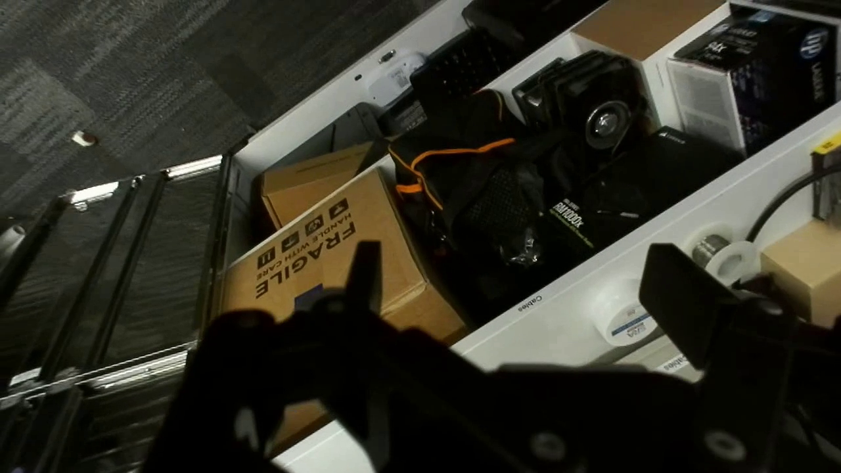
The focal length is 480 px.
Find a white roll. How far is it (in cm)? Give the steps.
Pixel: (620, 317)
Edges: (609, 284), (632, 343)
Apparent size = √((632 - 609)² + (343 - 284)²) = 63 px
True size ≈ 6.4 cm
Distance from the camera = focal length · true size / apparent size = 480 · 6.4 / 63 = 48.8 cm
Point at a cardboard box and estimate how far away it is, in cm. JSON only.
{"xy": [296, 265], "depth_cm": 73.5}
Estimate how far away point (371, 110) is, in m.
1.196
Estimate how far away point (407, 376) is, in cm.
8.5
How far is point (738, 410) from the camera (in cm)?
7.5
